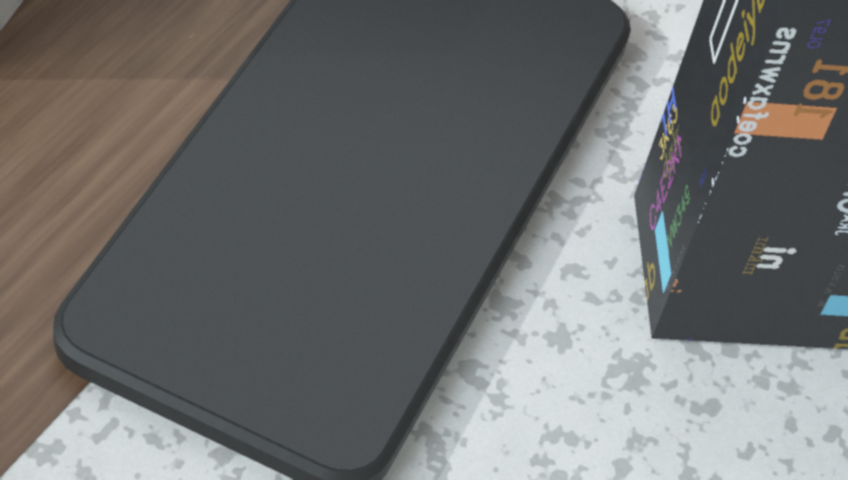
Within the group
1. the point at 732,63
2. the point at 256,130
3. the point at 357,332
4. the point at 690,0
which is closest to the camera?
the point at 732,63

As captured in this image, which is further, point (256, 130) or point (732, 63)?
point (256, 130)

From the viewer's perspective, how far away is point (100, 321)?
0.370 metres

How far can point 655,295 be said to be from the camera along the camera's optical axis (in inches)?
15.52

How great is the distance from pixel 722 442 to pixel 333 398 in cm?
8.1

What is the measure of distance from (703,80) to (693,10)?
0.317 feet

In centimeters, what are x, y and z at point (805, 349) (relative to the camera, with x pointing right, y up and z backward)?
(8.1, -2.3, -40.0)

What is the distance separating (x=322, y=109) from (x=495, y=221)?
0.153ft

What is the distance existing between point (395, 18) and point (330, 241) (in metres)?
0.068

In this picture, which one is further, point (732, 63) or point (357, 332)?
point (357, 332)

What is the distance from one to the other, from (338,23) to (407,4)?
1.8cm

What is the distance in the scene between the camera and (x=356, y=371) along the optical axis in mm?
371

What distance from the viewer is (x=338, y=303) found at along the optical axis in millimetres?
381

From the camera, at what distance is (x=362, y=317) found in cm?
37.9

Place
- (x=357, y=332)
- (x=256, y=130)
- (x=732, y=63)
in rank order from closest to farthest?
(x=732, y=63)
(x=357, y=332)
(x=256, y=130)

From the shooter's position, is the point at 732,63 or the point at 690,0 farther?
the point at 690,0

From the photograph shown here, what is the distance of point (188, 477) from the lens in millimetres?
361

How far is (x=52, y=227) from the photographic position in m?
0.393

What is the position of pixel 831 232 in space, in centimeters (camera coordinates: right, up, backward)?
(8.0, 0.1, -36.8)

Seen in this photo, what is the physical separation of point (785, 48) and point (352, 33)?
0.425 feet

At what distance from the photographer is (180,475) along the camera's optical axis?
1.186ft

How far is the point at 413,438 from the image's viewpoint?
0.374 metres

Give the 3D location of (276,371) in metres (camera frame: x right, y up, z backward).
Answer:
(-0.029, -0.026, -0.369)
